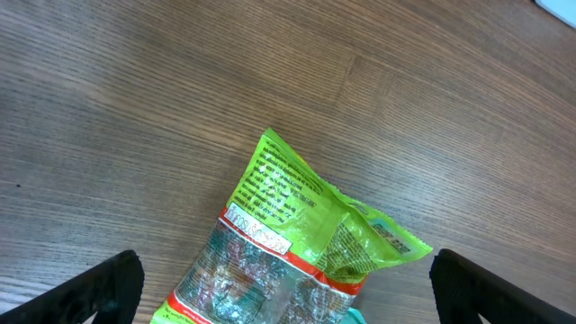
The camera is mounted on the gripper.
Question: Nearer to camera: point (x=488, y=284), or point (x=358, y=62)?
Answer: point (x=488, y=284)

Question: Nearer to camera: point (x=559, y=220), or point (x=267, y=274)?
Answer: point (x=267, y=274)

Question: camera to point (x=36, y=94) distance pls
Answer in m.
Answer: 0.172

